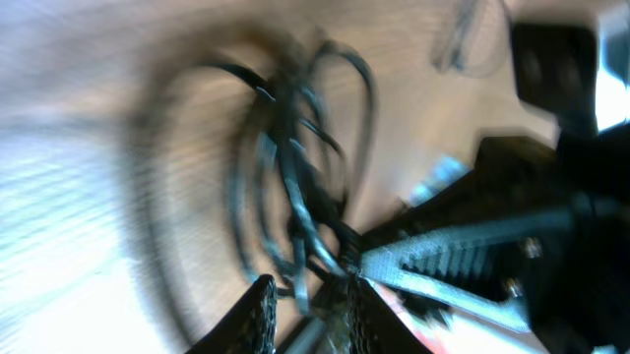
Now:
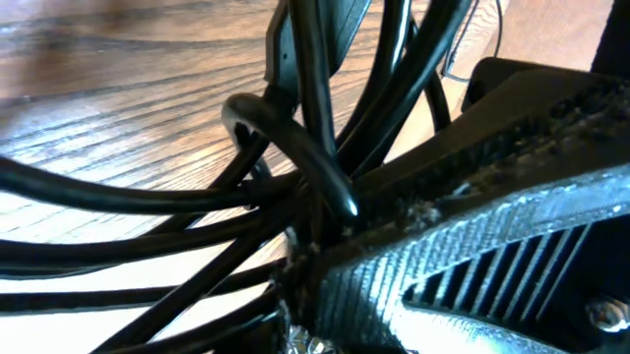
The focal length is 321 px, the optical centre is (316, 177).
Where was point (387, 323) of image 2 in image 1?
moved
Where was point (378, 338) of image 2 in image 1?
on the gripper
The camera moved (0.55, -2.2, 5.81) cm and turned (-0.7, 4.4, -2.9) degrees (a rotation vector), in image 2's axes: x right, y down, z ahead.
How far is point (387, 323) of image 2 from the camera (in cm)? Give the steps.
Same point in image 1: it moved, so can't triangulate
Depth ≈ 5.5 cm
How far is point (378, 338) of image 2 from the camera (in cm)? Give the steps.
Same point in image 1: it moves with the camera, so can't triangulate
Depth ≈ 5.6 cm
